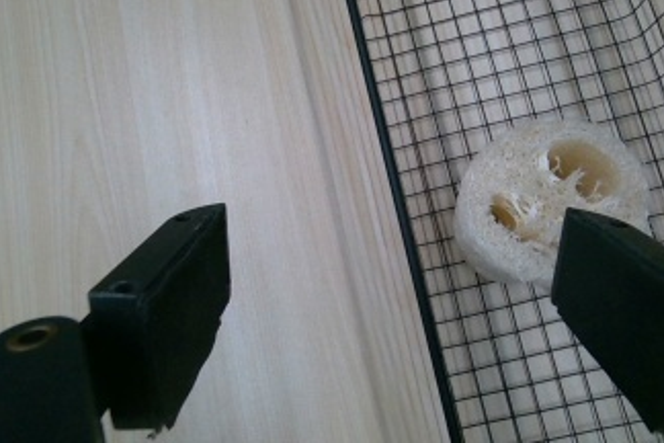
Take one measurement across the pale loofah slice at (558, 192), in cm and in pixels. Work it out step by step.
Actual size ≈ 6.4 cm
Opposite edges: (460, 245), (632, 153)
Apparent size = √((632 − 460)² + (245 − 153)²) = 195 px
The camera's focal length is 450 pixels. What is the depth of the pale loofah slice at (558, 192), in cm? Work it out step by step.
Depth = focal length × actual size / apparent size = 450 × 6.4 / 195 = 14.8 cm
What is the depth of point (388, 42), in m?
0.249
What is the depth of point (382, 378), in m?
0.224
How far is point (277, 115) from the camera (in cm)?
25.0
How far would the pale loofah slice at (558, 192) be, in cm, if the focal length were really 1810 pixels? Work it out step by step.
Depth = focal length × actual size / apparent size = 1810 × 6.4 / 195 = 59.4 cm
